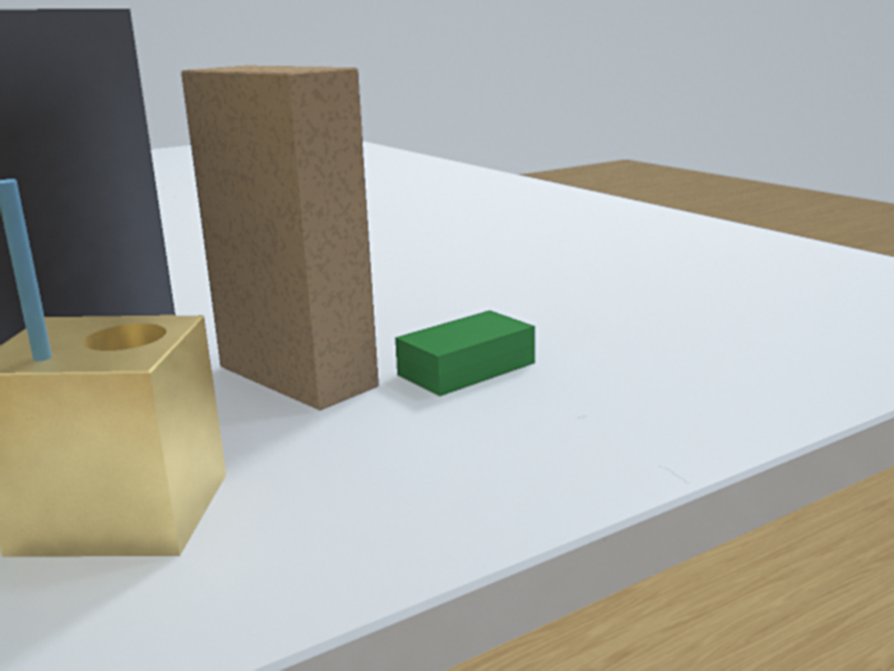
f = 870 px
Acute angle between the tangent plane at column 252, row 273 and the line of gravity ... 0 deg
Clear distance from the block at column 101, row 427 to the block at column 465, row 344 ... 111 mm
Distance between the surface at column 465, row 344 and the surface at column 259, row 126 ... 139 mm
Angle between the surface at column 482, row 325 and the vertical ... 90 deg
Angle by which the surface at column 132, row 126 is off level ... 90 deg
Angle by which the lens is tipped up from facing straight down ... 70 deg
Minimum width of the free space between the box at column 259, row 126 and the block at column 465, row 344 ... 15 mm
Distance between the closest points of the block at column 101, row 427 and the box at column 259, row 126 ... 65 mm
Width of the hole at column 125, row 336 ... 28 mm
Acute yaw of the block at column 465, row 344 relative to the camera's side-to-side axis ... 38 deg
